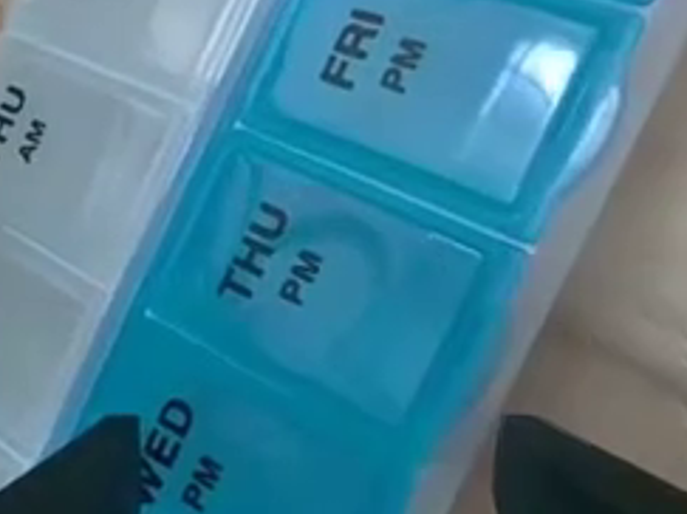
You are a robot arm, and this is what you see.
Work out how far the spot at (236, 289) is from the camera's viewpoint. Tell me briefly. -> Roughly 12.1 cm.
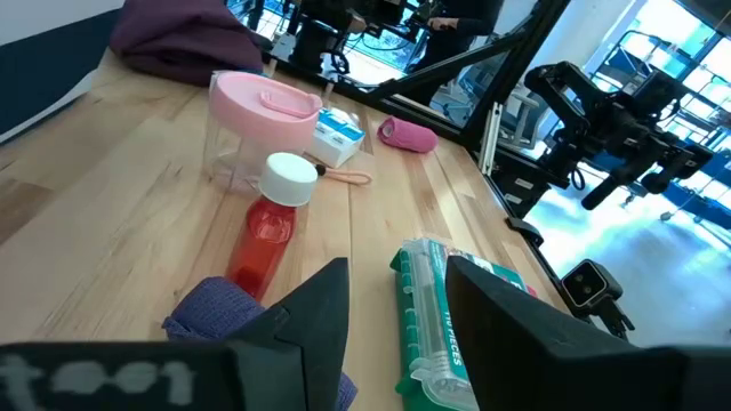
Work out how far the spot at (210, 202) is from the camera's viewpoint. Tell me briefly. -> Roughly 31.3 cm.
